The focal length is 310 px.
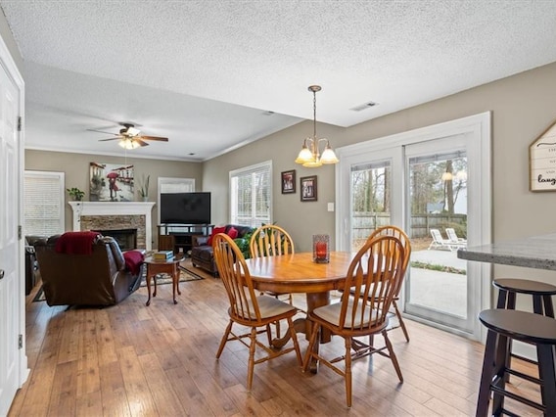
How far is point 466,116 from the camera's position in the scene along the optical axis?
2.87m

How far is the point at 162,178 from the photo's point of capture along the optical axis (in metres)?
8.32

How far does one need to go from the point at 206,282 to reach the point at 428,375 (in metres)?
3.59

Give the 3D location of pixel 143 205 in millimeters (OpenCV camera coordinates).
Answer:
(-3356, -87, 7836)

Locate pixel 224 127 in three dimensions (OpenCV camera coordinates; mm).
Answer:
(-912, -1382, 5375)

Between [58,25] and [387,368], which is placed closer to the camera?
[58,25]

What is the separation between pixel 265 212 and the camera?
5977 mm

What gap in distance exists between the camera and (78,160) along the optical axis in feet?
24.0

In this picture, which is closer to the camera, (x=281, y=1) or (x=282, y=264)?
(x=281, y=1)

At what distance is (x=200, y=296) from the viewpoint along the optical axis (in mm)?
4278

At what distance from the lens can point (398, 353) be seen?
8.44ft

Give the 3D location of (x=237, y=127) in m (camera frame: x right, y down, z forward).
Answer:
(-0.70, -1.39, 5.39)

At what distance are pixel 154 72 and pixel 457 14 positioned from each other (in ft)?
7.07

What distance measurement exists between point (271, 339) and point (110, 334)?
1.59 metres

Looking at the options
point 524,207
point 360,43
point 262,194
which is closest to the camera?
point 360,43

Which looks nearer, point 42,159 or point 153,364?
point 153,364

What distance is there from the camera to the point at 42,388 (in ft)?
6.86

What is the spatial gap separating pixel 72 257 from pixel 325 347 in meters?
2.83

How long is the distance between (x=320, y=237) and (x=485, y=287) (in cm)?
152

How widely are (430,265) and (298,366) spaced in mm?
1819

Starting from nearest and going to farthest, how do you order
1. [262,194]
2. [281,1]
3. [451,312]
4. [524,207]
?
1. [281,1]
2. [524,207]
3. [451,312]
4. [262,194]

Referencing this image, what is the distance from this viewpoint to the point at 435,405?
1886mm

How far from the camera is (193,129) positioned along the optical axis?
18.1ft
